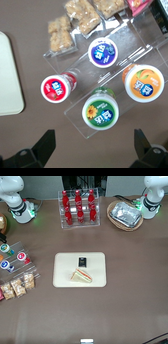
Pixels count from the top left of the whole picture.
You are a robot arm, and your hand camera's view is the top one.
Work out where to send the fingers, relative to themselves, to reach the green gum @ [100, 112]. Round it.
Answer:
right by 0 centimetres, up by 1 centimetre, forward by 5 centimetres
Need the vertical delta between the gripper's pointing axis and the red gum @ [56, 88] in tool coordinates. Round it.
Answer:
up by 3 centimetres
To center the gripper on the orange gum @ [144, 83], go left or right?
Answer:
right
